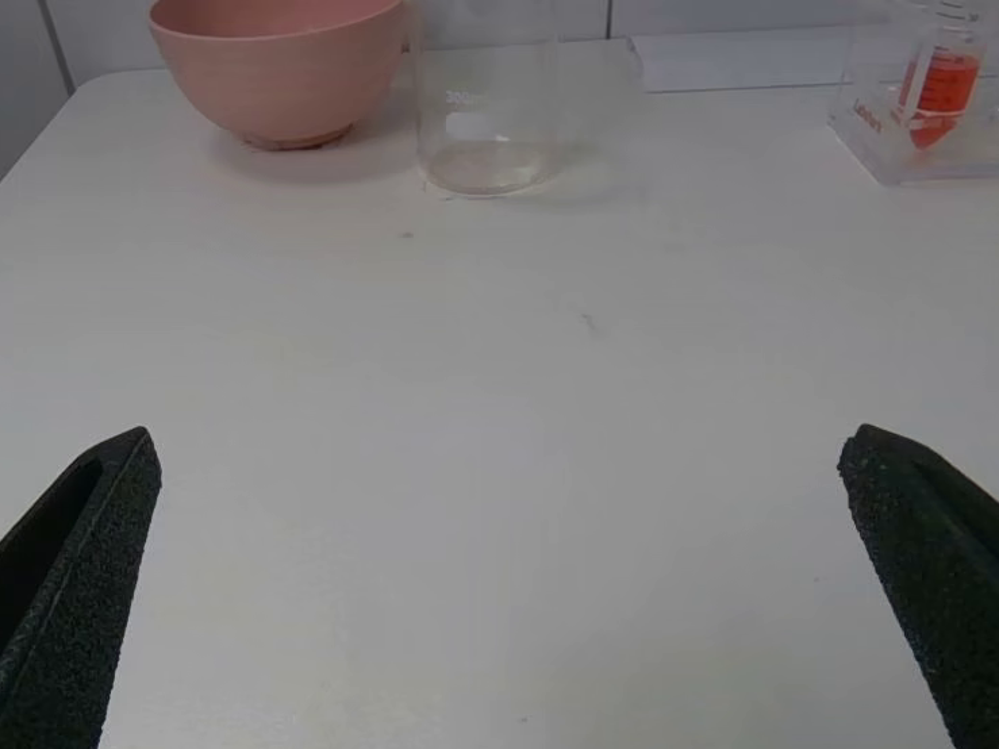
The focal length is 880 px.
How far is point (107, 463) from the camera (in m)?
0.107
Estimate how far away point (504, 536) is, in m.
0.287
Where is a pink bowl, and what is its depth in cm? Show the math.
Position in the image: (280, 62)
Edges: (175, 75), (394, 75)
Size in pixels = 394 - 175 = 219 px
True size ≈ 12.0 cm
Distance = focal length × true size / size in pixels = 880 × 12.0 / 219 = 48.2 cm
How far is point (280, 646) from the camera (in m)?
0.262
